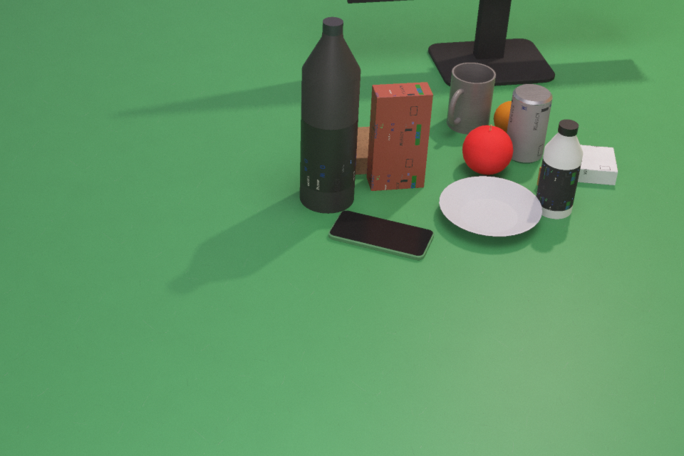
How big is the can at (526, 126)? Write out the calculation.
Physical size: about 13.4 cm
Edges: (521, 163), (534, 84)
Size in the image = sqrt((534 - 521)^2 + (163 - 84)^2) = 80 px
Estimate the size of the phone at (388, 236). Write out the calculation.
Physical size: about 15.3 cm
Edges: (333, 223), (429, 246)
Size in the image = sqrt((429 - 333)^2 + (246 - 223)^2) = 99 px
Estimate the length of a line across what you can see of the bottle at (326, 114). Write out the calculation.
Physical size: about 8.6 cm
Edges: (300, 114), (357, 115)
Size in the image = sqrt((357 - 300)^2 + (115 - 114)^2) = 57 px
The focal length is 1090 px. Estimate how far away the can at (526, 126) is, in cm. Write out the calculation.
Depth = focal length * physical size / size in the image = 1090 * 13.4 / 80 = 182.6 cm
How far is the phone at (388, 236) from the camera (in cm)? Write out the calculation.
Depth = focal length * physical size / size in the image = 1090 * 15.3 / 99 = 168.5 cm
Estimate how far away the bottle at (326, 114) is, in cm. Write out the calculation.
Depth = focal length * physical size / size in the image = 1090 * 8.6 / 57 = 164.5 cm
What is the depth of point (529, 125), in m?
1.82
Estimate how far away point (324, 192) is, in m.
1.70
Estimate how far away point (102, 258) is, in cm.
161.8
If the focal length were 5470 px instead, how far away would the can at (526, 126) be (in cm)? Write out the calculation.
Depth = focal length * physical size / size in the image = 5470 * 13.4 / 80 = 916.2 cm
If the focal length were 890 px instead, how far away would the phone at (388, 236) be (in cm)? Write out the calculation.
Depth = focal length * physical size / size in the image = 890 * 15.3 / 99 = 137.5 cm
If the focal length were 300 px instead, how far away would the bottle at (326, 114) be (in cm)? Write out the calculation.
Depth = focal length * physical size / size in the image = 300 * 8.6 / 57 = 45.3 cm
